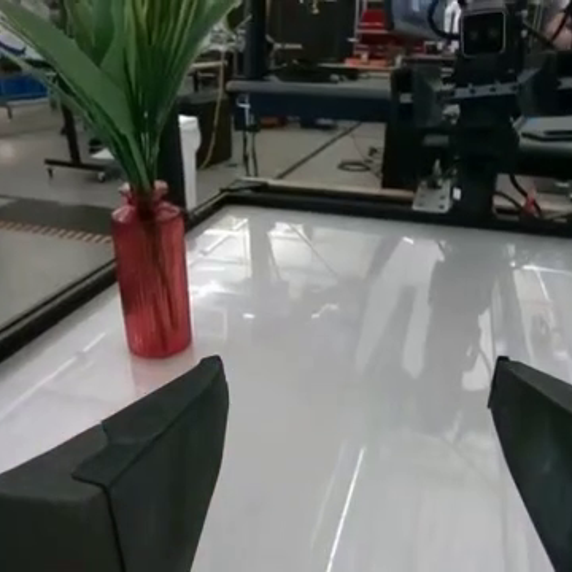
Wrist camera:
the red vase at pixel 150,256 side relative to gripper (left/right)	Left
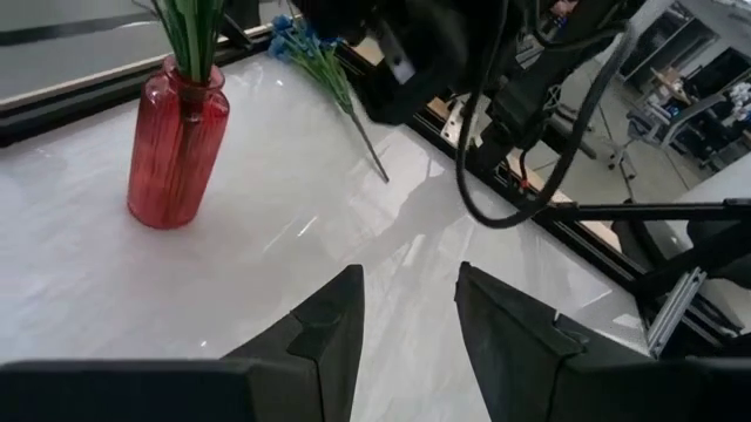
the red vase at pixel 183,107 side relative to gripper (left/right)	Left
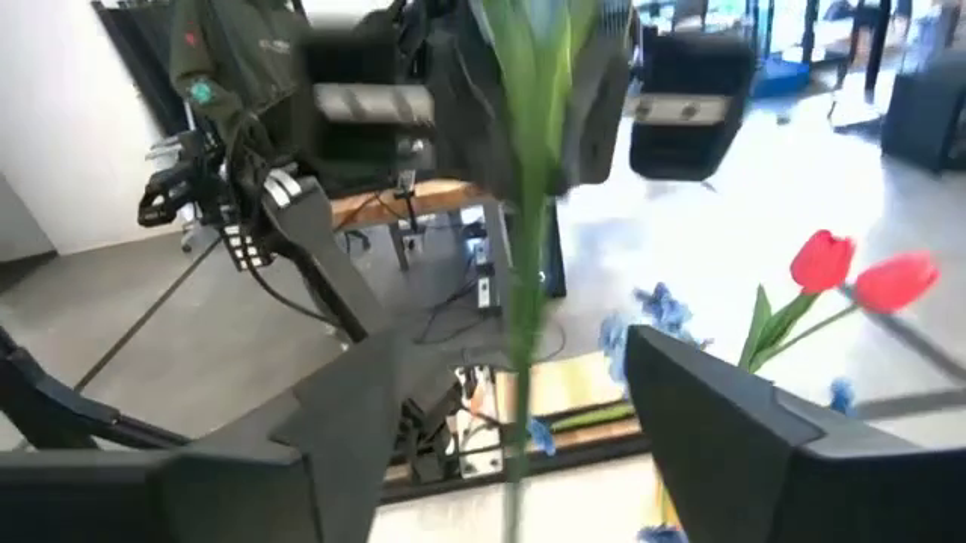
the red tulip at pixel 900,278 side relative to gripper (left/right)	Right
